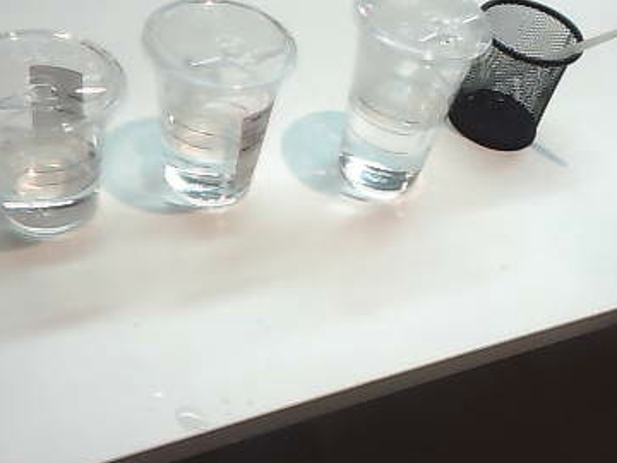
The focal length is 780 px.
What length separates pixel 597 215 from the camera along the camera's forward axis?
633 mm

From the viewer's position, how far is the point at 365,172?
58.3 centimetres

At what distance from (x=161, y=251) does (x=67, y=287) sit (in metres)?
0.064

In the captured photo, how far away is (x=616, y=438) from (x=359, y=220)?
988 mm

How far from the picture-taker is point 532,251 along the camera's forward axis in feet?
1.944

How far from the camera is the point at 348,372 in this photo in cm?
49.3

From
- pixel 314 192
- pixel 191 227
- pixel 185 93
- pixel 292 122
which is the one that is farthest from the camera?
pixel 292 122

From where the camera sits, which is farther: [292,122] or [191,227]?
[292,122]

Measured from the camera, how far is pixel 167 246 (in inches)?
21.14

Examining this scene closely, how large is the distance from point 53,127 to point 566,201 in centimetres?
40.7

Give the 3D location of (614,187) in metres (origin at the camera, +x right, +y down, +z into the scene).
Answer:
(0.267, -0.038, 0.662)

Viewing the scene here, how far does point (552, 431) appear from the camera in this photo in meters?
1.339

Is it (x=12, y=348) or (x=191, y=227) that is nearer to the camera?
(x=12, y=348)

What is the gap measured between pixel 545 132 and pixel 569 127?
3.0 centimetres

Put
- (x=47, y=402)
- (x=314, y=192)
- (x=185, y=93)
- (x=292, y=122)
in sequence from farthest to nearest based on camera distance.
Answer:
(x=292, y=122)
(x=314, y=192)
(x=185, y=93)
(x=47, y=402)

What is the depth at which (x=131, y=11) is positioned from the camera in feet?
2.337

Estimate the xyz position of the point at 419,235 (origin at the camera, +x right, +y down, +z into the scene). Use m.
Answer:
(0.084, 0.003, 0.584)

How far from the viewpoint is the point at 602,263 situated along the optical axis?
0.596 meters

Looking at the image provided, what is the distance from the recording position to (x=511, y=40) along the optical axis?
633 millimetres

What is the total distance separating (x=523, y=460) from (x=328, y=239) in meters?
0.889

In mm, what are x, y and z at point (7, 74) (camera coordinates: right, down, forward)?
(-176, -93, 471)

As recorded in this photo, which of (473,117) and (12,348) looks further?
(473,117)

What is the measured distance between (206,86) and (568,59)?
0.301 meters
